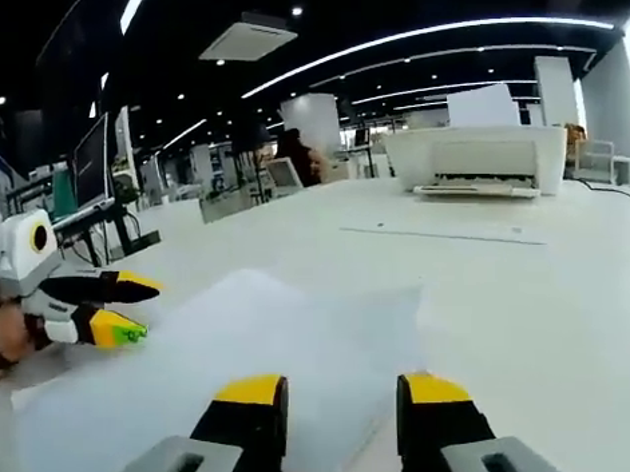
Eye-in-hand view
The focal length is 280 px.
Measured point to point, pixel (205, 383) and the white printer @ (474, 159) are 63.0 centimeters apart.
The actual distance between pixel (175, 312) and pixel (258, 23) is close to 332.6 centimeters.
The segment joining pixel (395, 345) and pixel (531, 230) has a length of 26.6 centimeters.
